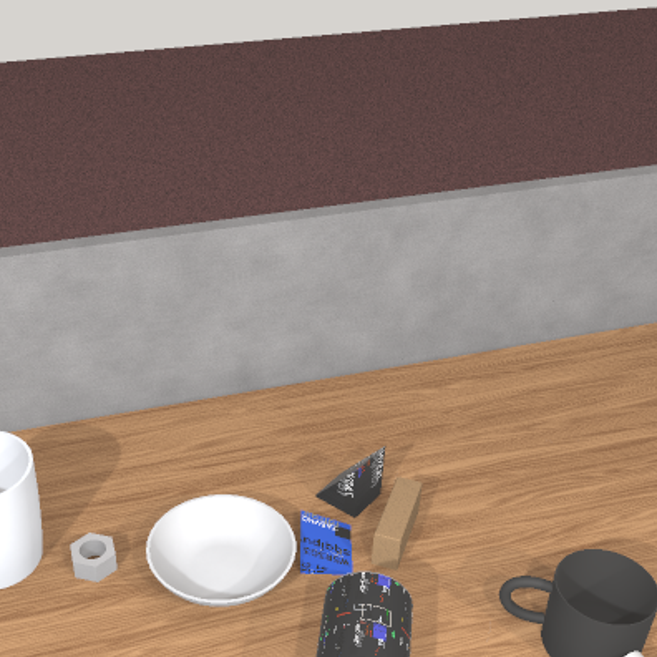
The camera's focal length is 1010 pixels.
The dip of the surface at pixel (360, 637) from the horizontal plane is 5°.
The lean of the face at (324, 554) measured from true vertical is 70°.
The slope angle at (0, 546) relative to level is 88°.
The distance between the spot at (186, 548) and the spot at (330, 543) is 0.135 m.
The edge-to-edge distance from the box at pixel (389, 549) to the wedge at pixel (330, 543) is 0.017 m.
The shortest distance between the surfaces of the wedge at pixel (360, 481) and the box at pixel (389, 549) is 0.020 m.
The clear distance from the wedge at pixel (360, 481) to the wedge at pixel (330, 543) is 0.011 m.
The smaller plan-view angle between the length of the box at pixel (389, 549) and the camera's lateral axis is 72°.
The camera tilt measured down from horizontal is 33°.
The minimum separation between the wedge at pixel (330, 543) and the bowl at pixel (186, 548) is 0.010 m.
